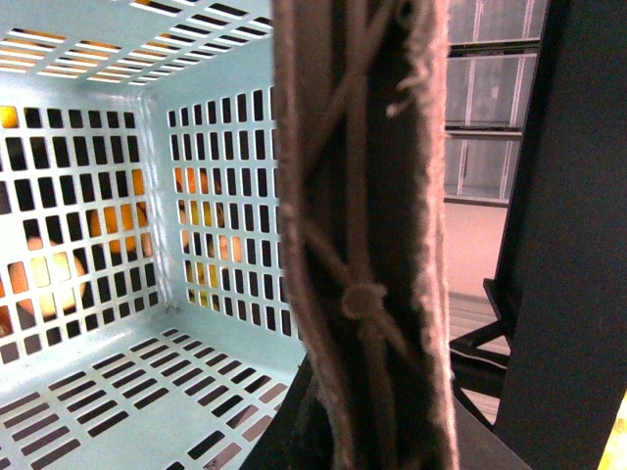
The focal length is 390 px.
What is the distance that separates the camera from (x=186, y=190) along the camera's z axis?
324 millimetres

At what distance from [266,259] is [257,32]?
0.509ft

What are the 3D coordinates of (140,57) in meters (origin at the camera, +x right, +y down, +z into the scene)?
(-0.105, -0.111, 0.236)

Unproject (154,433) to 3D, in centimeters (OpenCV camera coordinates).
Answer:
(-10.1, 12.3, 24.7)

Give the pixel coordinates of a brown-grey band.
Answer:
[362, 245]

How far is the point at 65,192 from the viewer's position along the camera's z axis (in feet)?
0.919

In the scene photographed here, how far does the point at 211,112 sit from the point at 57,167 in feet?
0.378

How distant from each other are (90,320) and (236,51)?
0.762 ft

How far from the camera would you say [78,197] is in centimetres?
28.8

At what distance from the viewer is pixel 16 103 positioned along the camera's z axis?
248 mm

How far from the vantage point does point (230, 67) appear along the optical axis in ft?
0.845

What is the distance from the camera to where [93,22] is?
0.620 feet

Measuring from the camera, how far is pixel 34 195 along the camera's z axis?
266 mm

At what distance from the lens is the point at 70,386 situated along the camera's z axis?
28.3cm

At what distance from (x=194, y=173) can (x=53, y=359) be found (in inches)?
6.87
